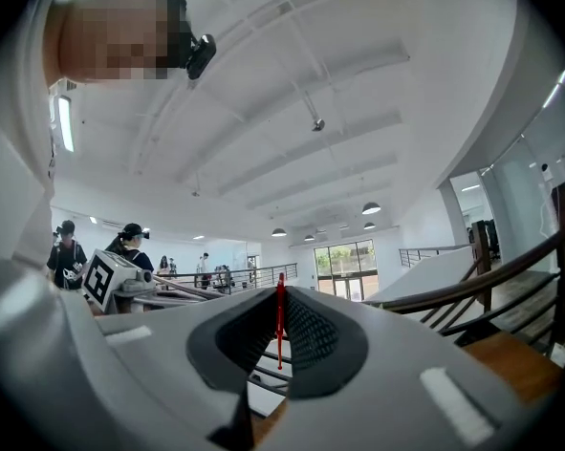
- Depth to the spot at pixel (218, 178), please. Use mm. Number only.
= 4191
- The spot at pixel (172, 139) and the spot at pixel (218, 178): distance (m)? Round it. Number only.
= 1.90
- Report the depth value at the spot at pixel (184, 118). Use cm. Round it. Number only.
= 198
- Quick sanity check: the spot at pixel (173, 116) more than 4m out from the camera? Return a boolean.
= False
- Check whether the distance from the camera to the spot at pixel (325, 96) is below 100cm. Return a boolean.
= False
